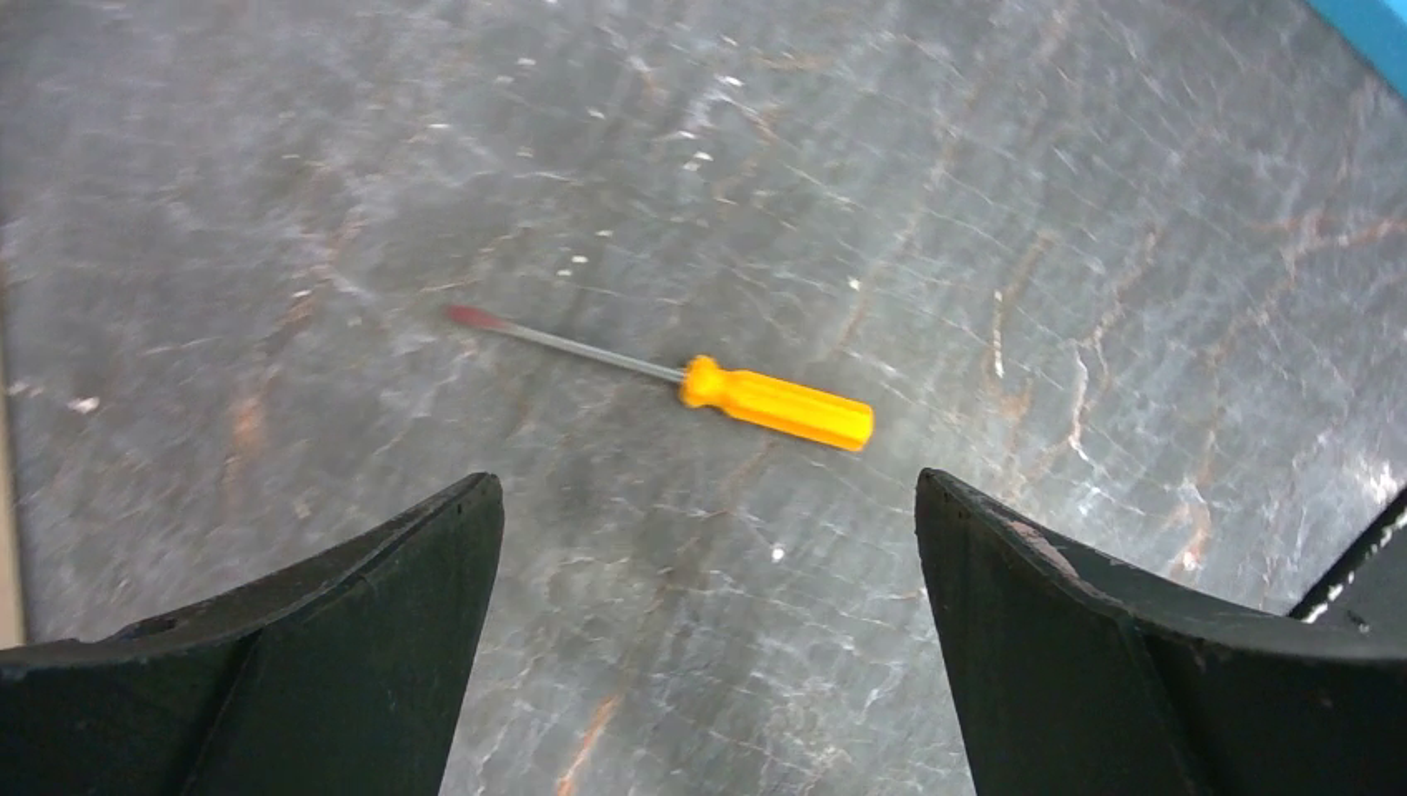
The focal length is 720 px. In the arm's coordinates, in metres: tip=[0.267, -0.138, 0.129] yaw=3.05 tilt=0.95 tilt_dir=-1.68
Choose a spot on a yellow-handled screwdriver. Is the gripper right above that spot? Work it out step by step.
Yellow-handled screwdriver: pixel (759, 398)
Spot straight below the gripper: (700, 472)
Gap right in the image ≈ 0.020 m
Gap up in the image ≈ 0.027 m
Image right, in the arm's axes = (cos(yaw), sin(yaw)) = (cos(3.05), sin(3.05)) = (-0.996, 0.091)
Image up, in the arm's axes = (-sin(yaw), cos(yaw)) = (-0.091, -0.996)
Move = gap right * image right + gap up * image up = 0.020 * (-0.996, 0.091) + 0.027 * (-0.091, -0.996) = (-0.022, -0.025) m
Target = tip + move = (0.267, -0.138) + (-0.022, -0.025) = (0.245, -0.163) m
Length of the move = sqrt((-0.022)^2 + (-0.025)^2) = 0.033 m
Lined up (within 0.02 m)? 0.033 >= 0.02, so no
